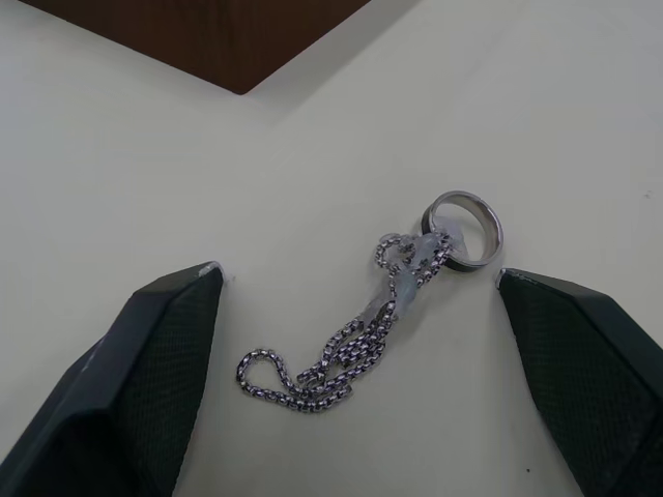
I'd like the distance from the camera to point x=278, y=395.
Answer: 0.087 m
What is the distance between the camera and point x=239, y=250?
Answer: 0.106 m
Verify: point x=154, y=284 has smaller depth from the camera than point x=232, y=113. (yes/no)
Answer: Yes
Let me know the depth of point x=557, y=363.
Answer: 0.077 m
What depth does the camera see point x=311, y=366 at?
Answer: 0.091 m
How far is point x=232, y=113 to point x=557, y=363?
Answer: 0.124 m
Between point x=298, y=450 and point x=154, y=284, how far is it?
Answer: 0.045 m
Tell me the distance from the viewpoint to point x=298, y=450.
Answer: 0.082 m
